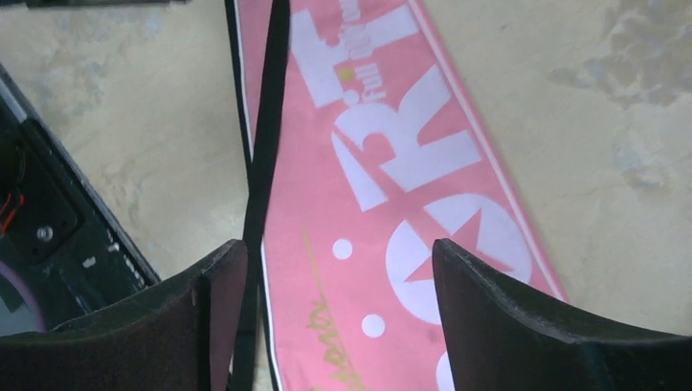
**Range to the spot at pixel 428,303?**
12.1 in.

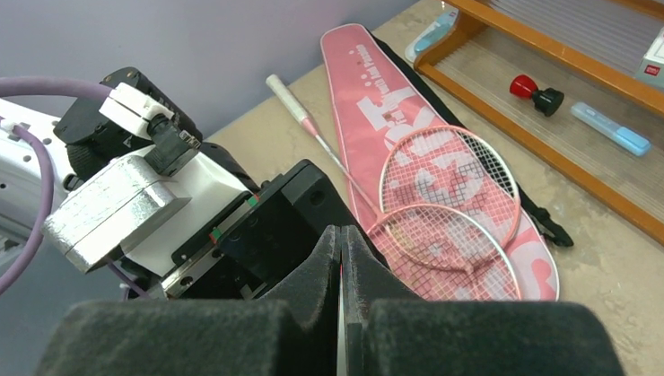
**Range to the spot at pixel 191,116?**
31.9 in.

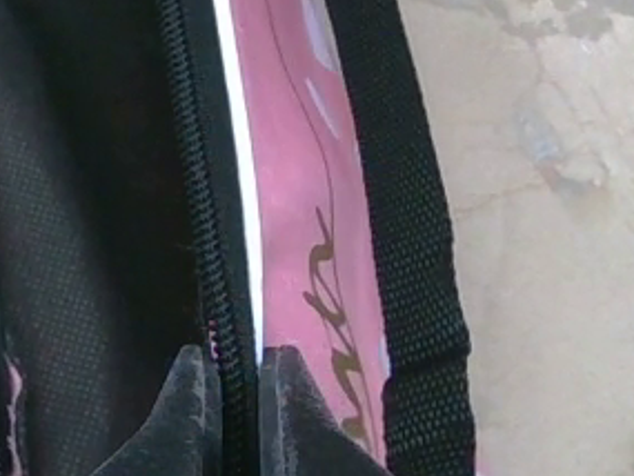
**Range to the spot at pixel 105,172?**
7.7 in.

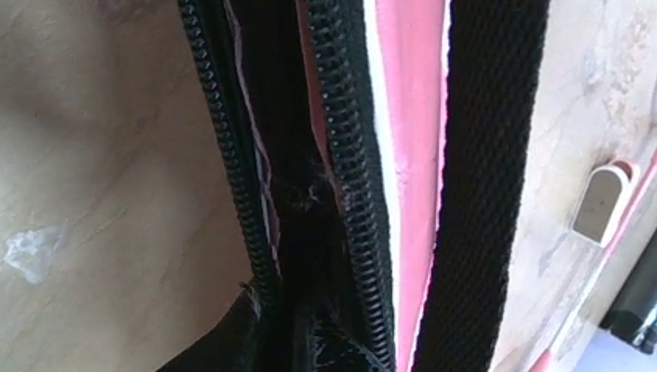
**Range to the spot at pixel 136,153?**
7.0 in.

